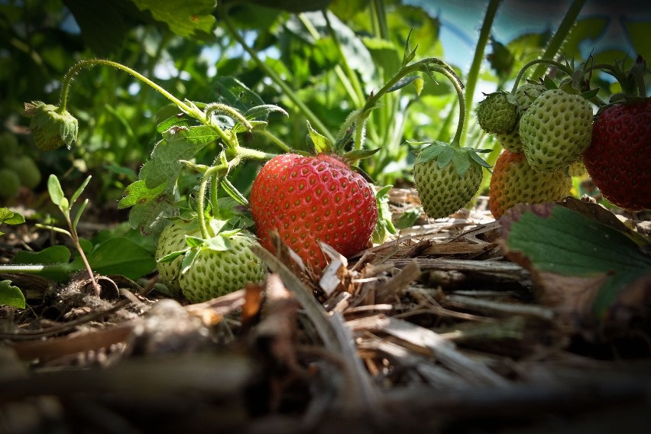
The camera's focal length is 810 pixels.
Query: Please estimate how far the strawberry stem at pixel column 147, row 82 lies from the ripe red strawberry at pixel column 313, row 205. Use inches.
Result: It's about 2.4 inches.
Query: Now find how far point column 568, row 228 is from the green strawberry at pixel column 221, row 267. Use inches.
Result: They're about 3.5 inches apart.
Query: How far is the green leaf at pixel column 119, row 259 located from point column 442, row 310 in inches?
Result: I'd say 4.1 inches.
